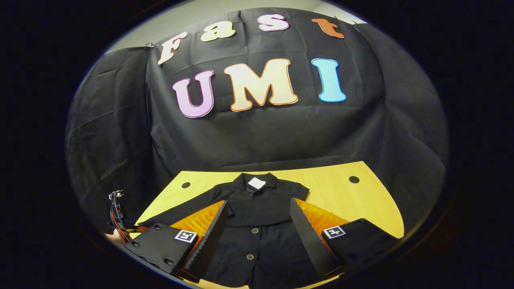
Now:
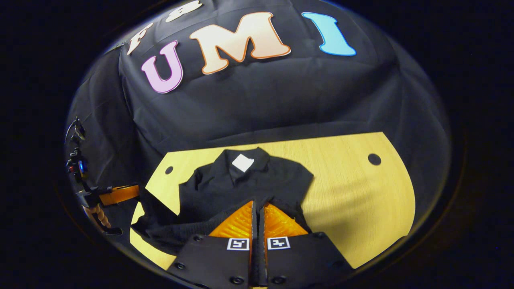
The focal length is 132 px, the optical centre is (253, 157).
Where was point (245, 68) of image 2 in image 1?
[263, 111]
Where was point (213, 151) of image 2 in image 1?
[231, 174]
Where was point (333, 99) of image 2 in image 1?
[324, 138]
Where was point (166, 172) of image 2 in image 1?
[183, 186]
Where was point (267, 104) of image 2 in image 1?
[275, 142]
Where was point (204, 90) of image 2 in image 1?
[227, 123]
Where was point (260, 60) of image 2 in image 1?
[275, 105]
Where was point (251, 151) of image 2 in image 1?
[262, 175]
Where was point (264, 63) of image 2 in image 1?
[277, 109]
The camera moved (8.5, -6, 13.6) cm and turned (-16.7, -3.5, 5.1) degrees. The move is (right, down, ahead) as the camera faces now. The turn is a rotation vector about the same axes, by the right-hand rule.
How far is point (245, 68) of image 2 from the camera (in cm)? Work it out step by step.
Match in image 1: (263, 111)
Lens distortion: too large to triangulate
Depth ≈ 38.3 cm
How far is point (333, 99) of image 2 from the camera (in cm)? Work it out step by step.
Match in image 1: (324, 138)
Lens distortion: too large to triangulate
Depth ≈ 41.1 cm
